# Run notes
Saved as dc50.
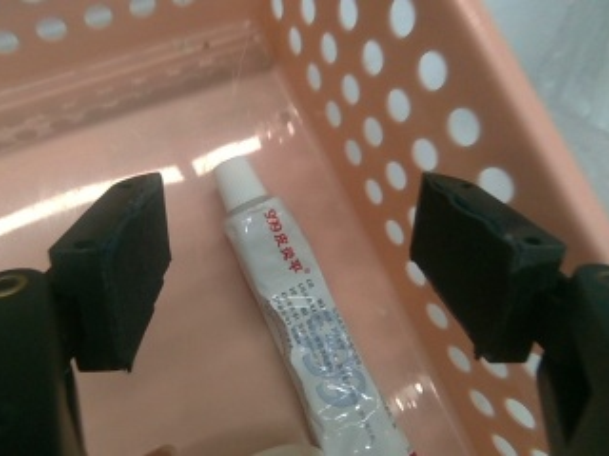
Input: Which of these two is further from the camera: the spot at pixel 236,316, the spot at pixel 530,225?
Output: The spot at pixel 236,316
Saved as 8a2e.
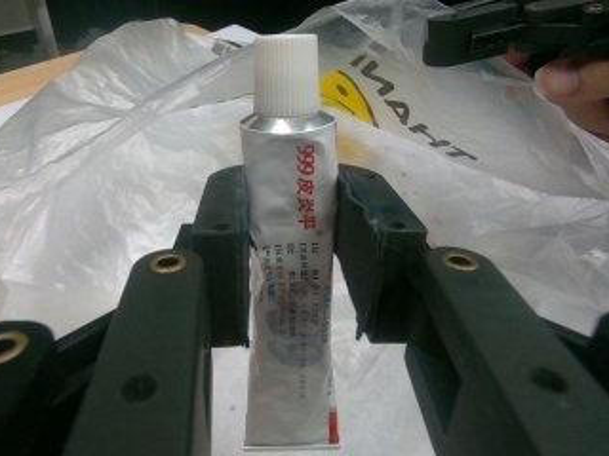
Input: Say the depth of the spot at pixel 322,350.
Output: 10.6 cm
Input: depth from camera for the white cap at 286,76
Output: 8.4 cm
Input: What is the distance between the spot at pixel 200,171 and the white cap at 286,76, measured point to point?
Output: 25.0 cm
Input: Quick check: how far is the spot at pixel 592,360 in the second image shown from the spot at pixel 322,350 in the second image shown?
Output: 5.8 cm
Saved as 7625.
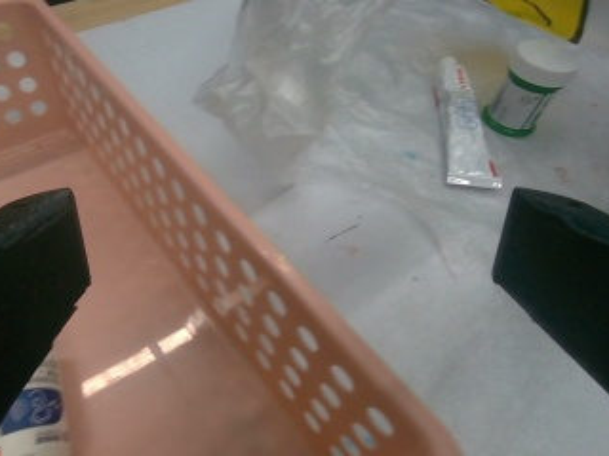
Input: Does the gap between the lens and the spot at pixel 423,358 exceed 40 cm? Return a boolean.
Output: False
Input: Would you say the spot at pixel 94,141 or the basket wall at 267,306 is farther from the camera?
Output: The spot at pixel 94,141
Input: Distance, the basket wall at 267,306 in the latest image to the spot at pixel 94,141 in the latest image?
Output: 15.8 cm
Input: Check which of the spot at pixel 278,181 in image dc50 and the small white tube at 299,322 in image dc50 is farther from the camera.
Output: The spot at pixel 278,181 in image dc50
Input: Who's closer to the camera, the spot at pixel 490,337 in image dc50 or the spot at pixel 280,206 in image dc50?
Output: The spot at pixel 490,337 in image dc50
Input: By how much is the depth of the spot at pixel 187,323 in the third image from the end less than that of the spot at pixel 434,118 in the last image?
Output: 17.8 cm
